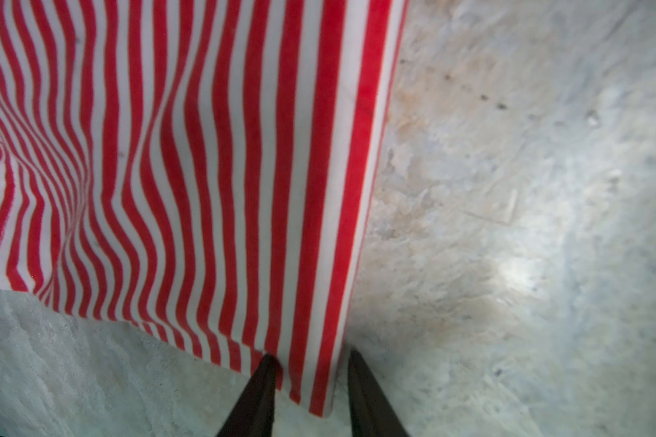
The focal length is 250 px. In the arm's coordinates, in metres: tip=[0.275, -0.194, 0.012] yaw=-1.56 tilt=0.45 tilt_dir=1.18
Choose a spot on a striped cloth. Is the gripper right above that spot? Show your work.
Striped cloth: pixel (176, 129)
Spot straight below the gripper: (307, 365)
Gap right in the picture ≈ -0.046 m
Gap up in the picture ≈ 0.081 m
Picture right, in the arm's axes = (cos(yaw), sin(yaw)) = (cos(-1.56), sin(-1.56)) = (0.011, -1.000)
Picture up, in the arm's axes = (-sin(yaw), cos(yaw)) = (1.000, 0.011)
Move = gap right × picture right + gap up × picture up = -0.046 × (0.011, -1.000) + 0.081 × (1.000, 0.011) = (0.080, 0.047) m
Target = tip + move = (0.275, -0.194) + (0.080, 0.047) = (0.355, -0.147) m
Length of the move = √(0.080² + 0.047²) = 0.093 m
Lined up (within 0.02 m)? 0.093 ≥ 0.02, so no
